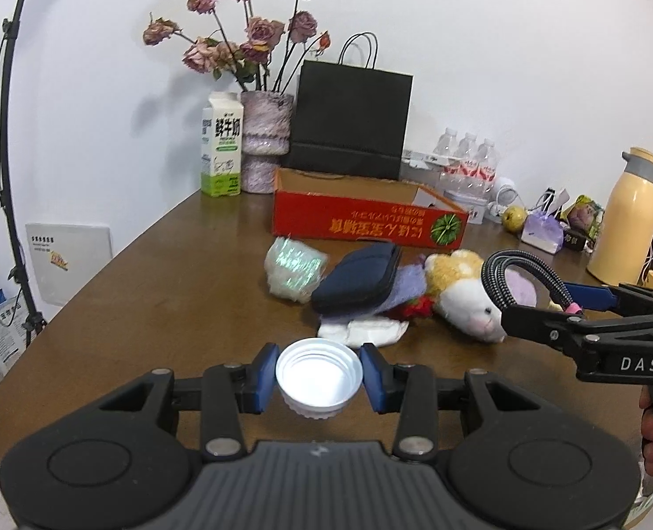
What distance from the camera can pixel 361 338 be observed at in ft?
0.900

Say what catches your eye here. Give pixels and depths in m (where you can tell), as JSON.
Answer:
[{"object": "white cloth", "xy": [366, 331], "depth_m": 0.279}, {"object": "black paper bag", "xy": [350, 118], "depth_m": 0.699}, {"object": "dark pouch", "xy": [357, 276], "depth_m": 0.289}, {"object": "white screw cap", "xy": [317, 380], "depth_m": 0.142}, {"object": "brown table", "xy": [167, 294], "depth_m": 0.321}, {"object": "cable", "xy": [496, 276]}]

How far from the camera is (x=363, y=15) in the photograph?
680 millimetres

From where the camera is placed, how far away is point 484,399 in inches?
3.05

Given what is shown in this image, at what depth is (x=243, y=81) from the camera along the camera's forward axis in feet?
2.095

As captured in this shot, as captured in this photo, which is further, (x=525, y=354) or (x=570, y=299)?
(x=525, y=354)

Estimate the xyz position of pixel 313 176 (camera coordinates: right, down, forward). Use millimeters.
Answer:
(-29, -193, 697)

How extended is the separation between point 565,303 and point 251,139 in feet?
2.230

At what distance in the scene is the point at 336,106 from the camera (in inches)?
27.07

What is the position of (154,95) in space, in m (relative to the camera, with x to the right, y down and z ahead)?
(-0.473, -0.474, 0.733)

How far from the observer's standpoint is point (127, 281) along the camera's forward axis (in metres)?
0.329

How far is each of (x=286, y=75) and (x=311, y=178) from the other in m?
0.308

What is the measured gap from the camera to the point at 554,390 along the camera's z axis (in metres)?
0.243

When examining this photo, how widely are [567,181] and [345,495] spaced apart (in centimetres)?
122.7

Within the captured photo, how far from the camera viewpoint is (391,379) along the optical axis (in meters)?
0.110

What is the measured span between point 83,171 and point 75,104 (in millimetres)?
227

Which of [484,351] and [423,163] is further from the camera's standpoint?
[423,163]
